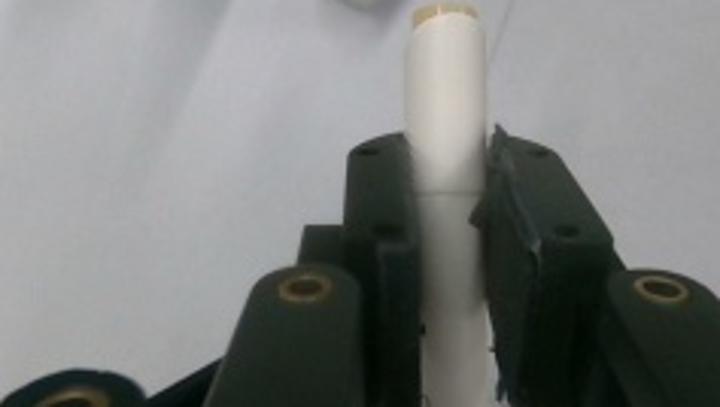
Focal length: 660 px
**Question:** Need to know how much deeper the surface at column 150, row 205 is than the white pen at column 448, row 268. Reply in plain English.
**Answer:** I'd say 10.4 cm.

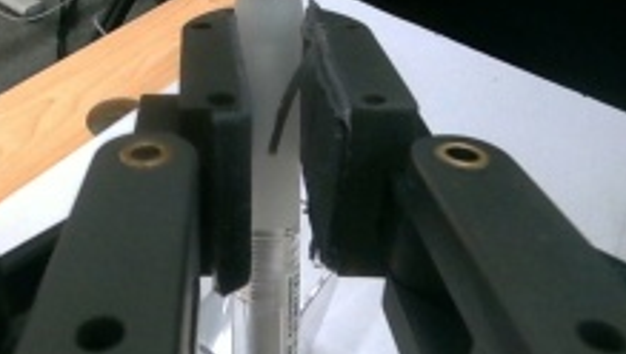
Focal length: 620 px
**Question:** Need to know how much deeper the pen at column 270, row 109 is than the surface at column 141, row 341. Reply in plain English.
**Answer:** I'd say 4.7 cm.

